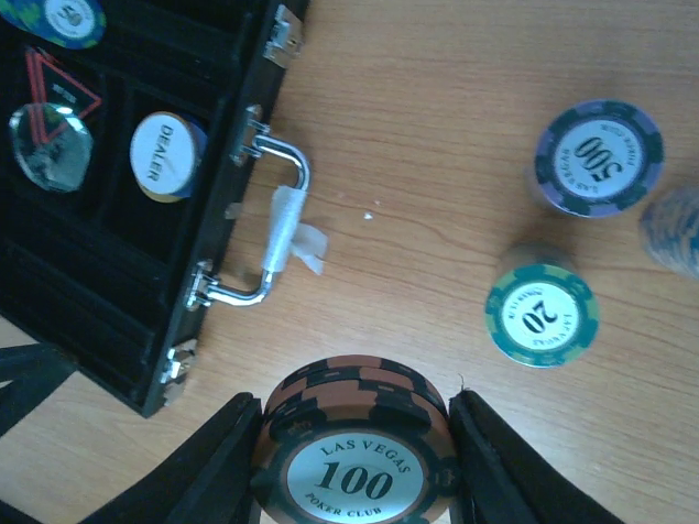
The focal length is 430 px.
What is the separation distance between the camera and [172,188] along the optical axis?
260mm

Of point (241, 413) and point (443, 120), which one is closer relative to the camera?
point (241, 413)

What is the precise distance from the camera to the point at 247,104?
231mm

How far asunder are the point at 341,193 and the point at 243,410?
184 millimetres

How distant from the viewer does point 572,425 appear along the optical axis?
0.23m

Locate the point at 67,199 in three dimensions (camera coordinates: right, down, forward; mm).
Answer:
(-202, -45, 305)

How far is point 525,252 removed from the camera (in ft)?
0.63

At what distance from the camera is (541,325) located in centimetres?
16.0

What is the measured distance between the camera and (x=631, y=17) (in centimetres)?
19.3

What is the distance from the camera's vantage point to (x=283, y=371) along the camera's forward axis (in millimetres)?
281

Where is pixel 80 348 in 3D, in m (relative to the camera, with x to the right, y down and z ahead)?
(-0.191, 0.061, 0.304)

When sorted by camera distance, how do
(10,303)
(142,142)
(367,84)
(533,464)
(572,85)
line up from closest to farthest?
(533,464) → (572,85) → (367,84) → (142,142) → (10,303)

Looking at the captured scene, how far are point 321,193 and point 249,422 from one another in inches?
7.55

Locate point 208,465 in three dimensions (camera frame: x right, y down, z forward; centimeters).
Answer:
(-2.1, 3.0, 6.3)

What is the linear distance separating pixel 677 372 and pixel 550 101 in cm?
14.5

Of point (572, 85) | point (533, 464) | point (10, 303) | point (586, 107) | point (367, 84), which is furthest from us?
point (10, 303)

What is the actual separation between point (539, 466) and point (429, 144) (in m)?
0.19

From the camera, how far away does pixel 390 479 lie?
6.1 centimetres

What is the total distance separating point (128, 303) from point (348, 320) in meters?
0.15

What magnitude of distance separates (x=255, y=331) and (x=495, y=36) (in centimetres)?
22.0

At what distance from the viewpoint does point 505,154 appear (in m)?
0.22
